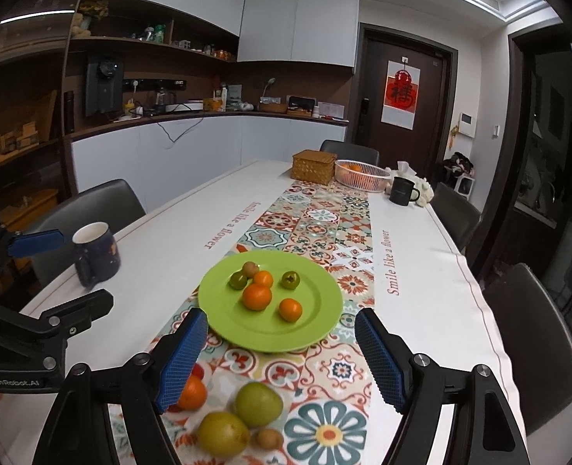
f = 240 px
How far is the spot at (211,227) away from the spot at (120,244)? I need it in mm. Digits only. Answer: 221
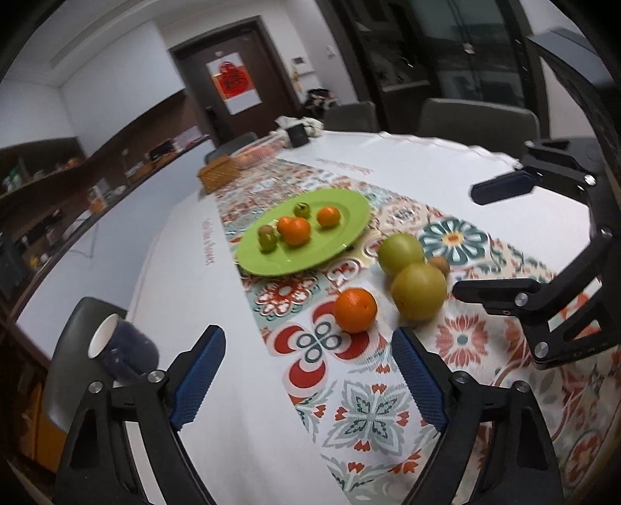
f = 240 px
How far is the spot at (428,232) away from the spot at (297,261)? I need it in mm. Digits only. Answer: 175
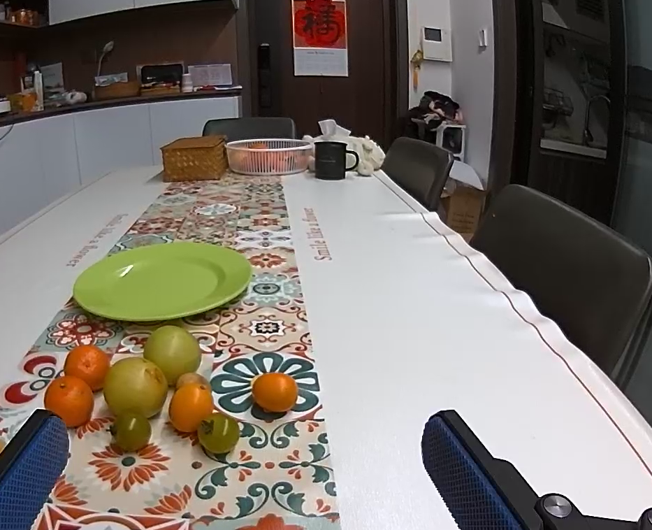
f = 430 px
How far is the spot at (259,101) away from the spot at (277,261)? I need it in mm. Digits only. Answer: 2143
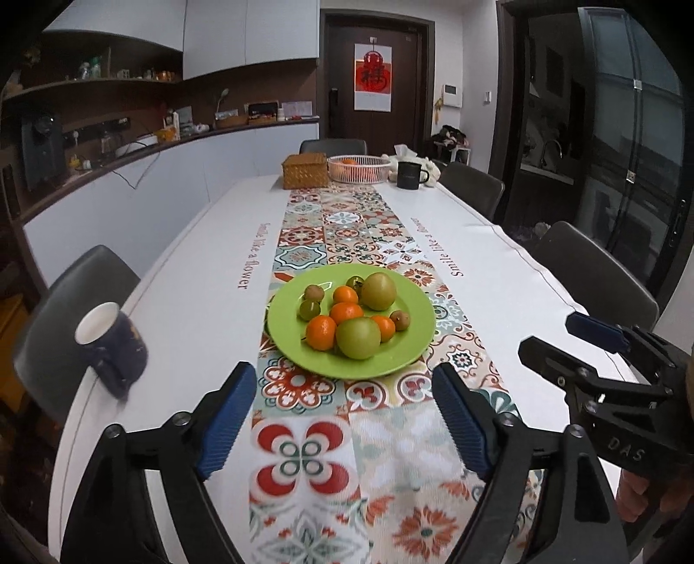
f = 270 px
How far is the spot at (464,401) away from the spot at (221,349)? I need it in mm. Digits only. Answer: 304
